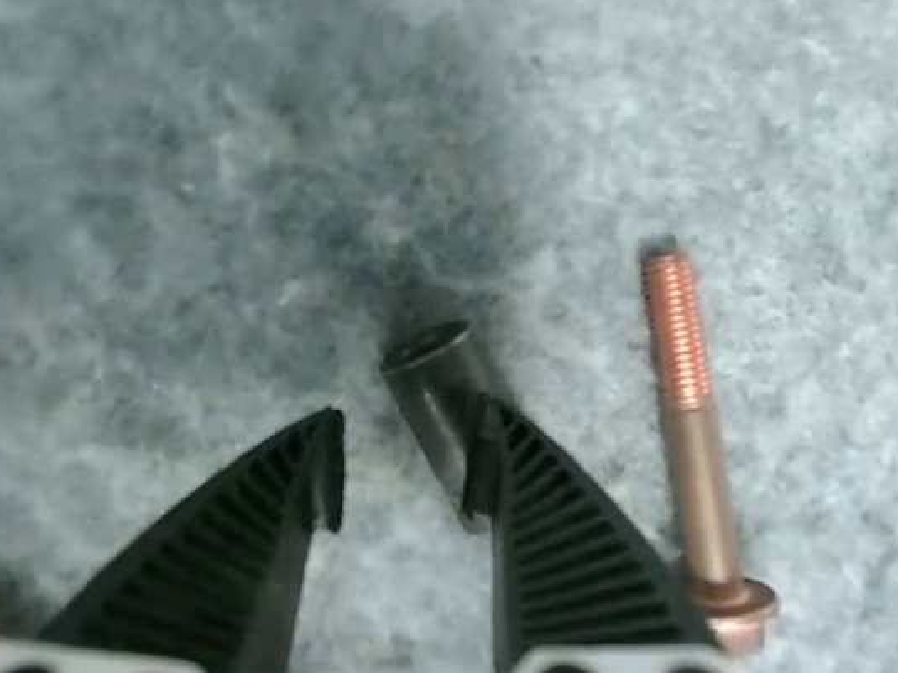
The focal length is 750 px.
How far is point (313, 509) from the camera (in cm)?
11.1
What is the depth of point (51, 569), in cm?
12.1
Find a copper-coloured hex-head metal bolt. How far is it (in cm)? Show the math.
Position in the image: (739, 606)
Edge pixels: (646, 253), (748, 653)
Size in pixels = √((748 - 646)² + (653 - 253)²) = 413 px
Real size ≈ 7.2 cm
Distance = focal length · real size / size in pixels = 750 · 7.2 / 413 = 13.1 cm
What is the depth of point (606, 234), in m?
0.136
